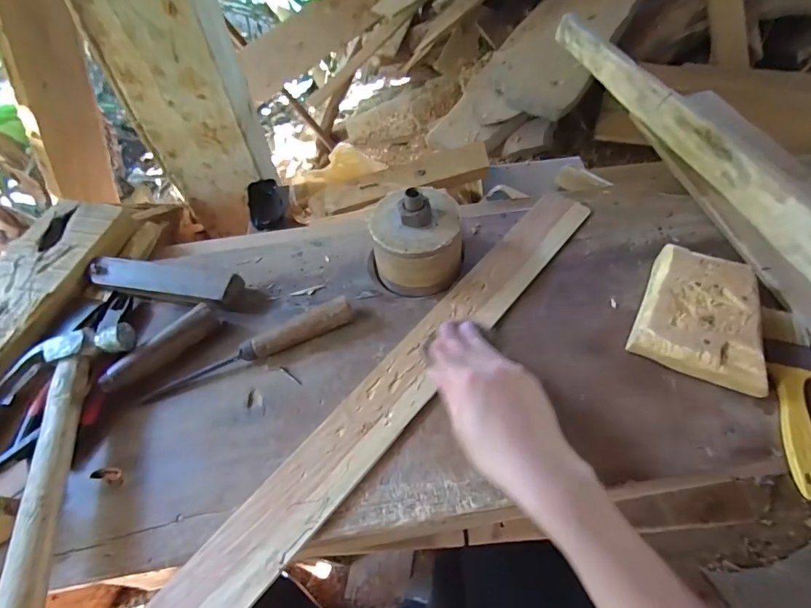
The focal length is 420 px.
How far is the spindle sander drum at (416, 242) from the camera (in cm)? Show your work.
Edge pixels: (415, 187), (415, 296)
Real span ≈ 12.2 cm
Apparent span = 296 - 187 = 109 px
Depth = focal length · real span / apparent span = 420 · 12.2 / 109 = 47.0 cm
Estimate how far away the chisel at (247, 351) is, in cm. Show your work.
Edge pixels: (141, 400), (351, 306)
Real span ≈ 24.0 cm
Apparent span = √((351 - 141)² + (400 - 306)²) = 230 px
Depth = focal length · real span / apparent span = 420 · 24.0 / 230 = 43.8 cm
